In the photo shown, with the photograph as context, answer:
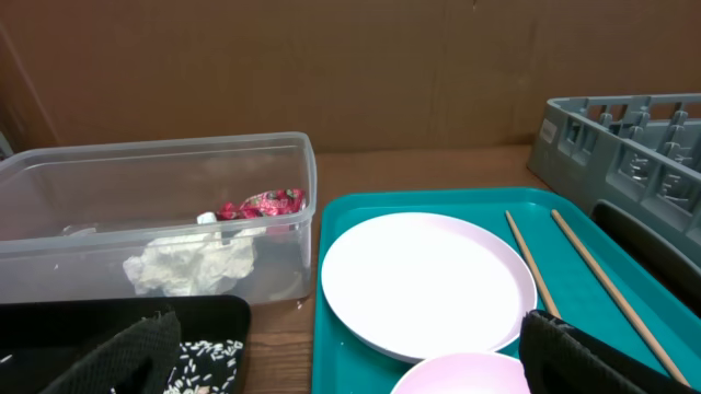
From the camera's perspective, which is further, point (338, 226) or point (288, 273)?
point (338, 226)

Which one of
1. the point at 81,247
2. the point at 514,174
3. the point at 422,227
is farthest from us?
the point at 514,174

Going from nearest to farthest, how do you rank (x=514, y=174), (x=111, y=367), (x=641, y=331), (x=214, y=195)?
(x=111, y=367) < (x=641, y=331) < (x=214, y=195) < (x=514, y=174)

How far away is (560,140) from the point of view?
478mm

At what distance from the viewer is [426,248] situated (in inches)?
14.74

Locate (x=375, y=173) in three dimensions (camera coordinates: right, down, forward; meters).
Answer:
(0.036, -0.039, 0.548)

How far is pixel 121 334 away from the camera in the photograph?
0.237ft

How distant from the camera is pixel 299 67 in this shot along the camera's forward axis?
54.8 cm

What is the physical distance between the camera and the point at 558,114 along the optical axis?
18.97 inches

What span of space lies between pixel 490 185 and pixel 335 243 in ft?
0.886

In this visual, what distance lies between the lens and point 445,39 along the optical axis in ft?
1.751

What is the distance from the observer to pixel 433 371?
0.704 feet

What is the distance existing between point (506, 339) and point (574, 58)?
19.82 inches

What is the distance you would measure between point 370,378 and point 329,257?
118mm

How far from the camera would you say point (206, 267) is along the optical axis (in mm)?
283

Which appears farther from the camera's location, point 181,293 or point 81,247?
point 181,293

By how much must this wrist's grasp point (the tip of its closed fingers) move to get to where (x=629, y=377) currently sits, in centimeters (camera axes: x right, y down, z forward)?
(4.9, -0.3, -3.4)

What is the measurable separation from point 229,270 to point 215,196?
17.4 centimetres

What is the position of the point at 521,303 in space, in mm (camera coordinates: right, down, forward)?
(143, 88, 298)

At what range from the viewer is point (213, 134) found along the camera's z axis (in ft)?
1.982

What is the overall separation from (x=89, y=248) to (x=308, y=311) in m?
0.175

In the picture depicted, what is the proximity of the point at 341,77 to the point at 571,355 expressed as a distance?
21.10 inches

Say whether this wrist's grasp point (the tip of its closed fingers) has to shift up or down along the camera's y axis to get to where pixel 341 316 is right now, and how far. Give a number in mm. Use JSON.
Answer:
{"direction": "down", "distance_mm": 60}

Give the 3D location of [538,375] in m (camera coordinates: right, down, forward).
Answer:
(0.046, 0.044, 0.087)

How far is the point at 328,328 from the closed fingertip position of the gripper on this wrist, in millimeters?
209

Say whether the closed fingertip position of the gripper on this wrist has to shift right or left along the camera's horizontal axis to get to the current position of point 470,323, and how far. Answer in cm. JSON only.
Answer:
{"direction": "right", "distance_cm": 9.9}

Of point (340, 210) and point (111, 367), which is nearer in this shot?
point (111, 367)
